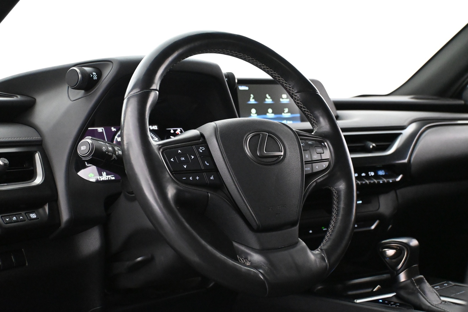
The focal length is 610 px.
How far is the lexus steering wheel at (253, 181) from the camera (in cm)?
80.5
